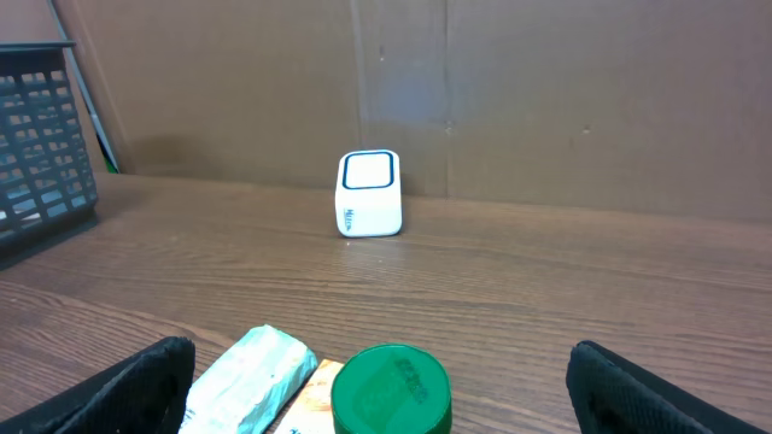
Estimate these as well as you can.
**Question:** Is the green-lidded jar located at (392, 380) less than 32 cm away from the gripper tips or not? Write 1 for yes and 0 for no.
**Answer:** 1

